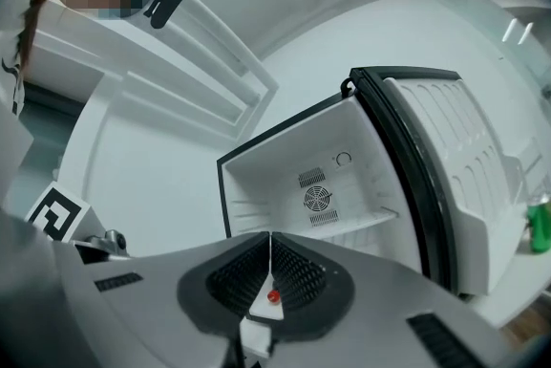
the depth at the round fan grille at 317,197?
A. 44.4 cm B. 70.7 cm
A
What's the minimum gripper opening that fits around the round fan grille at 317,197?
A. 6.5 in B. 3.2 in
B
